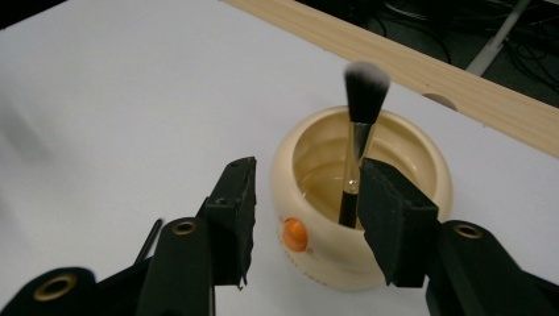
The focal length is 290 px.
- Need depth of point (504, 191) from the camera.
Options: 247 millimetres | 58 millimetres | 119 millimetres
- 247 millimetres
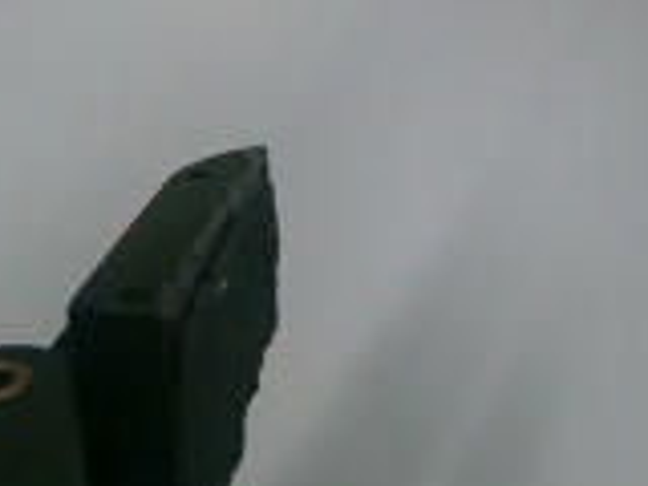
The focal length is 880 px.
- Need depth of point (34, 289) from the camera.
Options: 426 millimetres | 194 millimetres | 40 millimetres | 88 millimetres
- 194 millimetres
